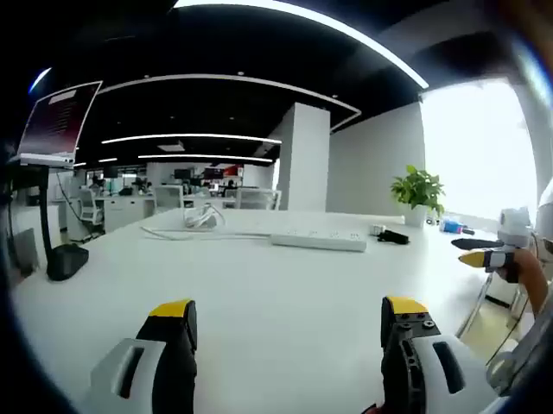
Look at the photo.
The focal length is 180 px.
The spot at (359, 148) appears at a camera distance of 286.4 cm.
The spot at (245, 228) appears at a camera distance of 49.3 cm.
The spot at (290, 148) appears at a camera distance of 297.3 cm.
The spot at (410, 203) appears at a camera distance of 82.9 cm.
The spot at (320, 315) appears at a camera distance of 14.9 cm.
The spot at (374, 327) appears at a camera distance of 12.5 cm.
